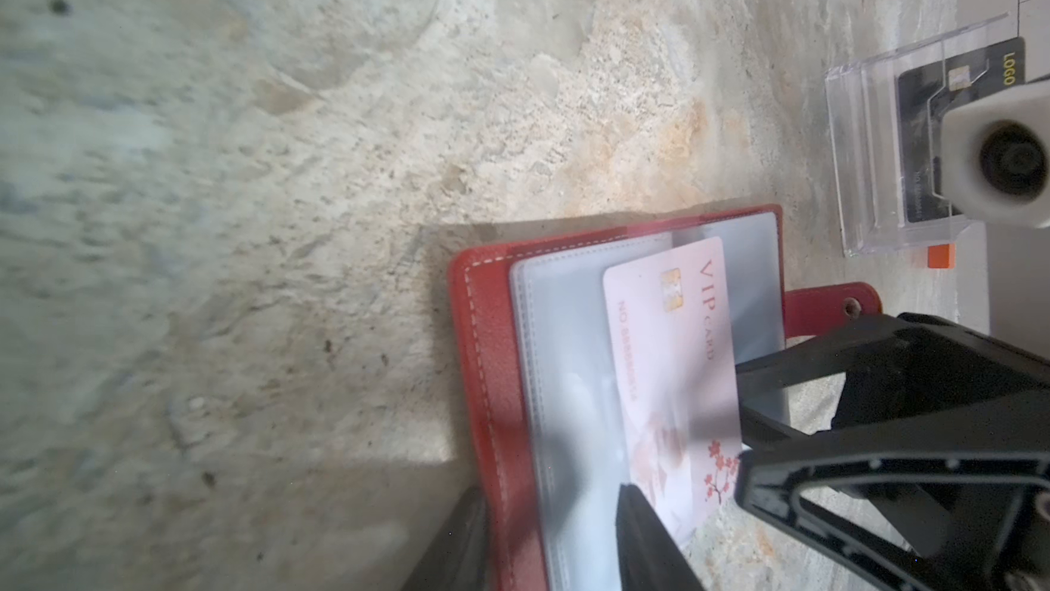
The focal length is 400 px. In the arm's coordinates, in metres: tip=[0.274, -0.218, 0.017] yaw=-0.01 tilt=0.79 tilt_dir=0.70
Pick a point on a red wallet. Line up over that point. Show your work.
Red wallet: at (817, 309)
Spot straight below the gripper: (543, 503)
Gap right in the image ≈ 0.134 m
Gap up in the image ≈ 0.039 m
Image right, in the arm's axes = (cos(yaw), sin(yaw)) = (cos(-0.01), sin(-0.01)) = (1.000, -0.010)
Image up, in the arm's axes = (-sin(yaw), cos(yaw)) = (0.010, 1.000)
Move = gap right · image right + gap up · image up = 0.134 · (1.000, -0.010) + 0.039 · (0.010, 1.000) = (0.134, 0.038) m
New position = tip + move = (0.274, -0.218) + (0.134, 0.038) = (0.408, -0.180) m
Distance to move = √(0.134² + 0.038²) = 0.139 m
Lined up before the move (within 0.02 m)? 0.139 ≥ 0.02, so no
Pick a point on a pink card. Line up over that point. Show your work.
Pink card: at (665, 292)
Spot straight below the gripper: (543, 503)
Gap right in the image ≈ 0.045 m
Gap up in the image ≈ 0.046 m
Image right, in the arm's axes = (cos(yaw), sin(yaw)) = (cos(-0.01), sin(-0.01)) = (1.000, -0.010)
Image up, in the arm's axes = (-sin(yaw), cos(yaw)) = (0.010, 1.000)
Move = gap right · image right + gap up · image up = 0.045 · (1.000, -0.010) + 0.046 · (0.010, 1.000) = (0.045, 0.046) m
New position = tip + move = (0.274, -0.218) + (0.045, 0.046) = (0.319, -0.172) m
Distance to move = √(0.045² + 0.046²) = 0.064 m
Lined up before the move (within 0.02 m)? 0.064 ≥ 0.02, so no
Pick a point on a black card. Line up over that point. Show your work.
Black card: at (939, 85)
Spot straight below the gripper: (543, 503)
Gap right in the image ≈ 0.259 m
Gap up in the image ≈ 0.157 m
Image right, in the arm's axes = (cos(yaw), sin(yaw)) = (cos(-0.01), sin(-0.01)) = (1.000, -0.010)
Image up, in the arm's axes = (-sin(yaw), cos(yaw)) = (0.010, 1.000)
Move = gap right · image right + gap up · image up = 0.259 · (1.000, -0.010) + 0.157 · (0.010, 1.000) = (0.261, 0.154) m
New position = tip + move = (0.274, -0.218) + (0.261, 0.154) = (0.535, -0.064) m
Distance to move = √(0.261² + 0.154²) = 0.303 m
Lined up before the move (within 0.02 m)? 0.303 ≥ 0.02, so no
